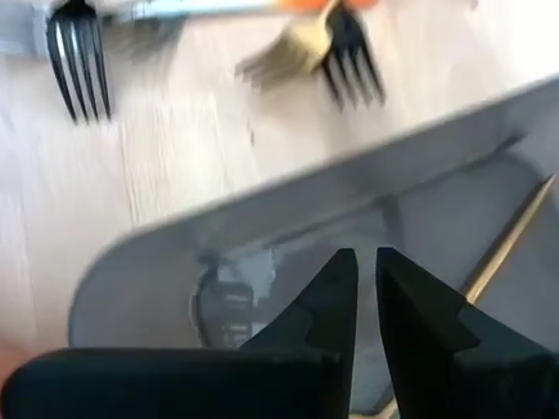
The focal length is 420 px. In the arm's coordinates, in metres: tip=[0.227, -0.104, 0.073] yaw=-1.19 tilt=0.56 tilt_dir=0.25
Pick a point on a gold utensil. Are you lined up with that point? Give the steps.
Gold utensil: pixel (293, 54)
Going straight down, the gripper lands at: (334, 270)
Offset right in the picture ≈ -0.020 m
Offset up in the picture ≈ 0.103 m
Picture right, in the arm's axes = (cos(yaw), sin(yaw)) = (cos(-1.19), sin(-1.19)) = (0.372, -0.928)
Picture up, in the arm's axes = (-sin(yaw), cos(yaw)) = (0.928, 0.372)
Move = offset right · picture right + offset up · picture up = -0.020 · (0.372, -0.928) + 0.103 · (0.928, 0.372) = (0.088, 0.057) m
New position = tip + move = (0.227, -0.104) + (0.088, 0.057) = (0.315, -0.047) m
Length of the move = √(0.088² + 0.057²) = 0.105 m
Lined up (within 0.02 m)? 0.105 ≥ 0.02, so no
